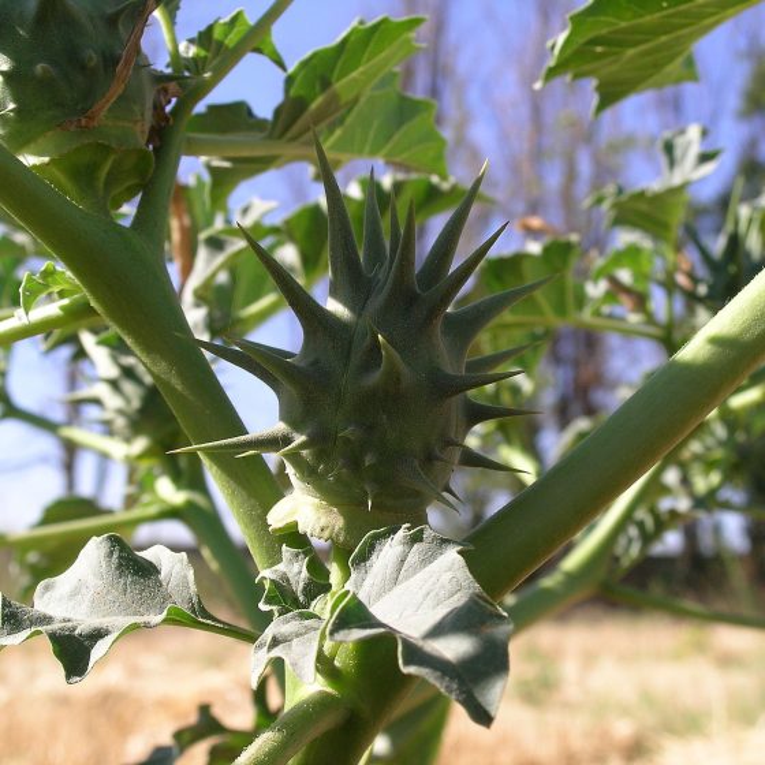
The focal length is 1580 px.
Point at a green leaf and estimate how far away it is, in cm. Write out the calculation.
Position in the image: (428, 615)
Endpoints: (359, 545), (502, 696)
Apparent span = √((502 − 359)² + (696 − 545)²) = 208 px
True span ≈ 3.0 cm
Depth = focal length × true span / apparent span = 1580 × 3.0 / 208 = 22.8 cm
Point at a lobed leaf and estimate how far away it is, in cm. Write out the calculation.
Position in the image: (328, 114)
Endpoints: (191, 152), (432, 103)
Apparent span = √((432 − 191)² + (152 − 103)²) = 246 px
True span ≈ 5.3 cm
Depth = focal length × true span / apparent span = 1580 × 5.3 / 246 = 34.0 cm
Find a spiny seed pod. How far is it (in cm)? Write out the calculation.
Position in the image: (374, 376)
Endpoints: (334, 540), (481, 174)
Apparent span = √((481 − 334)² + (540 − 174)²) = 394 px
True span ≈ 6.5 cm
Depth = focal length × true span / apparent span = 1580 × 6.5 / 394 = 26.1 cm
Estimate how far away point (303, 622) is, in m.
0.243
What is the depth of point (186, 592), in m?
0.262
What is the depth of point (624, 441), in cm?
25.8
